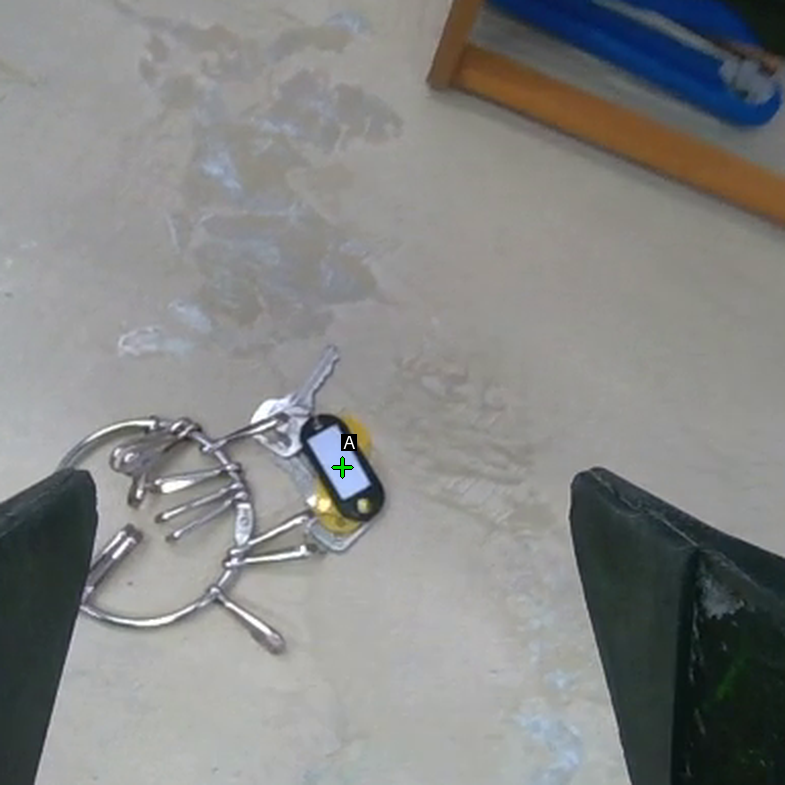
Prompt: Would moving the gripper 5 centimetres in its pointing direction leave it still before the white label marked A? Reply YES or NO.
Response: YES

